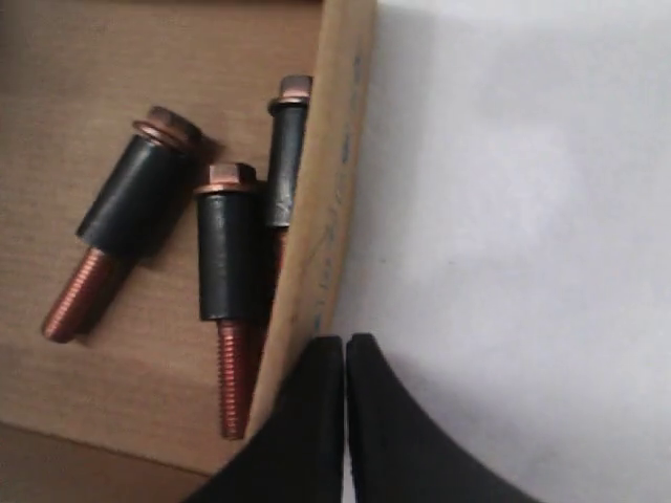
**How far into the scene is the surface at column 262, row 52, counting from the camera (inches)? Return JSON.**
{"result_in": 7.1}

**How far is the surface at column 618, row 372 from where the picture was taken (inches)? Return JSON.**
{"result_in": 5.6}

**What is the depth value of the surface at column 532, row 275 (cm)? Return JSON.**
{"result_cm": 15.0}

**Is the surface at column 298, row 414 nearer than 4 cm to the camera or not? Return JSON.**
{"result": false}

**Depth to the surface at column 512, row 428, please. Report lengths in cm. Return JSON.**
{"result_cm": 14.3}

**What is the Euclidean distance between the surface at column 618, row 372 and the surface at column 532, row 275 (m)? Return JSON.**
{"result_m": 0.034}

